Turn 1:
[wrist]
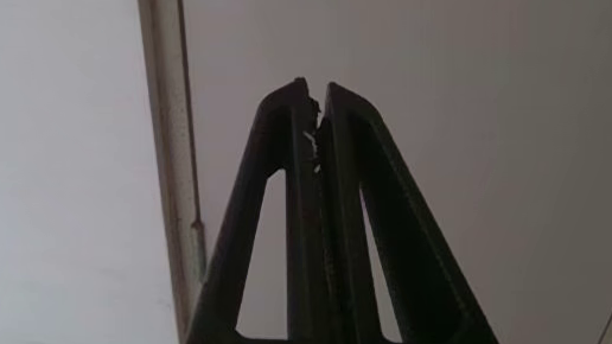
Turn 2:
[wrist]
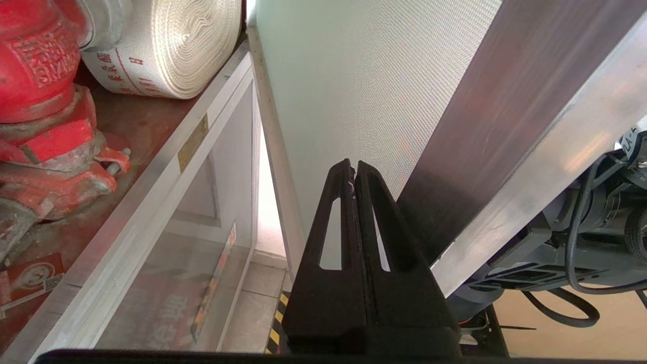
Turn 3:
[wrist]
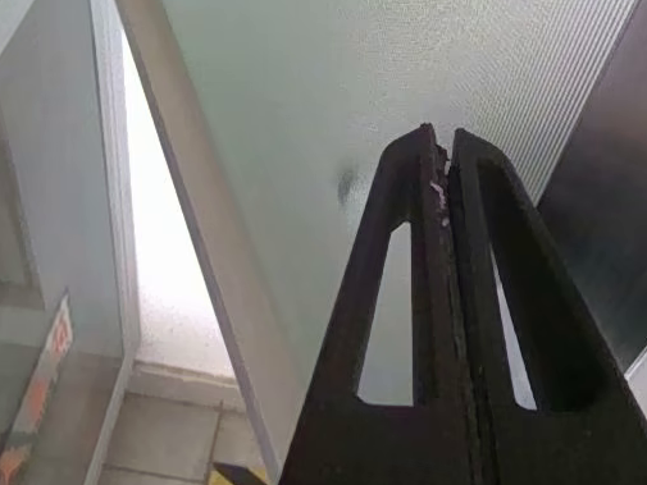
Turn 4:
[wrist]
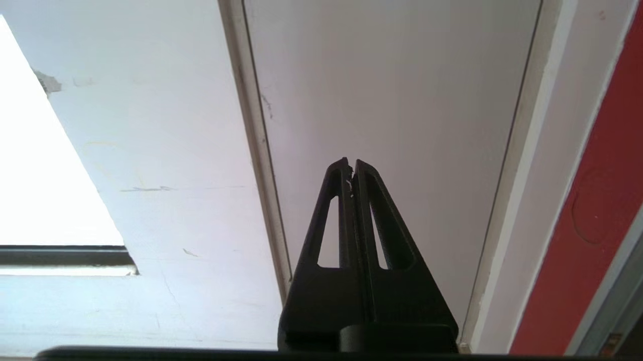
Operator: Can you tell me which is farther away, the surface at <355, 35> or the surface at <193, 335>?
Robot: surface at <193, 335>
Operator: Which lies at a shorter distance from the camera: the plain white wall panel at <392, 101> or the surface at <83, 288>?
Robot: plain white wall panel at <392, 101>
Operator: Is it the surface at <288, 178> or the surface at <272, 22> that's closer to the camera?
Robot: surface at <272, 22>
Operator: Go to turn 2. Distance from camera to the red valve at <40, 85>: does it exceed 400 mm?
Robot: No.
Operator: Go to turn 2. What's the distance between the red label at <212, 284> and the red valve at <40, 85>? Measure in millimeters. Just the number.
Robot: 581
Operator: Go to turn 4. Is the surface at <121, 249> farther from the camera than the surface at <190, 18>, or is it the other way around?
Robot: surface at <121, 249>
